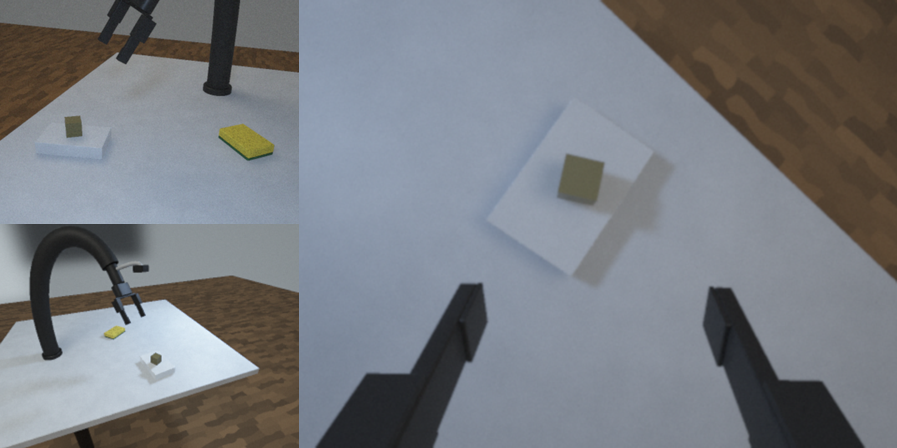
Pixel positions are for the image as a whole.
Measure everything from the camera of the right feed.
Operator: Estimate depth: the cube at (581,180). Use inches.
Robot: 12.8
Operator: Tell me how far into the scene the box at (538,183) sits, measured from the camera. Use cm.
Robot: 35.6
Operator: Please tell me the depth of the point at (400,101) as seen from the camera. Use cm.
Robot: 37.4
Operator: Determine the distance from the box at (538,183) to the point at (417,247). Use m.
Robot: 0.130
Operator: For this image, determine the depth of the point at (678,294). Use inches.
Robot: 15.4
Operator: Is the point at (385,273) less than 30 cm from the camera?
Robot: No
